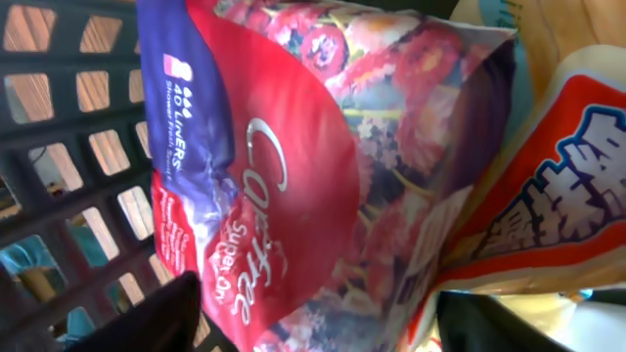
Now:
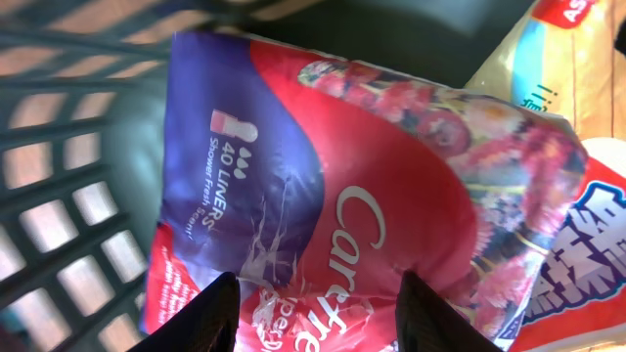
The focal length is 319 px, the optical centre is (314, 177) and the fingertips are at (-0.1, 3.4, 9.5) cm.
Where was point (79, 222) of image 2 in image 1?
[136, 154]
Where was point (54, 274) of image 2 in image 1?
[111, 197]
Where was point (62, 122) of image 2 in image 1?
[123, 52]
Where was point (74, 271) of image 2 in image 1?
[128, 198]
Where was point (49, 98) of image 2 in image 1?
[112, 22]
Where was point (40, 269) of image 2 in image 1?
[96, 191]
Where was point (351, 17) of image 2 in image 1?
out of view
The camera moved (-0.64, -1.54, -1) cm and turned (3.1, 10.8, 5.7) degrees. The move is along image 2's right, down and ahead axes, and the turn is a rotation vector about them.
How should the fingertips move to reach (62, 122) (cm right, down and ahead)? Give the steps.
In image 1: (123, 52)
Lens distortion: small
Corrected for the turn = (123, 52) rotated by (-3.1, -10.8, -5.7) degrees = (22, 80)
Shift in y = 80 - 122 = -42 px
Pixels from centre = 80 - 177 = -97 px
Depth = (focal length * move down - pixels from centre * move ahead) / shift = (319 * (-1.54) - (-97) * (-1)) / (-42) = (-491.26 - 97) / (-42) = -588.26 / (-42) = 14.0 cm
Right of the camera = (x - centre x) * depth / focal length = (62 - 314) * 14.0 / 319 = -11.1 cm
Down from the camera = (y - centre y) * depth / focal length = (122 - 177) * 14.0 / 319 = -2.4 cm
Offset = (right, down, depth) - fingertips = (-11.1, -2.4, 14.0) - (-0.1, 3.4, 9.5) = (-11.0, -5.8, 4.5) cm
Between the fingers? no
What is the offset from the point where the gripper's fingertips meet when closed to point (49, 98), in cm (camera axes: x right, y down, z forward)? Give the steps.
In image 1: (112, 22)
Lens distortion: small
Corrected for the turn = (112, 22) rotated by (-3.1, -10.8, -5.7) degrees = (5, 47)
Shift in y = 47 - 98 = -51 px
Pixels from centre = 47 - 177 = -130 px
Depth = (focal length * move down - pixels from centre * move ahead) / shift = (319 * (-1.54) - (-130) * (-1)) / (-51) = (-491.26 - 130) / (-51) = -621.26 / (-51) = 12.2 cm
Right of the camera ≈ -10.3 cm
Down from the camera ≈ -3.1 cm
Offset = (right, down, depth) - fingertips = (-10.3, -3.1, 12.2) - (-0.1, 3.4, 9.5) = (-10.2, -6.5, 2.7) cm
Between the fingers? no
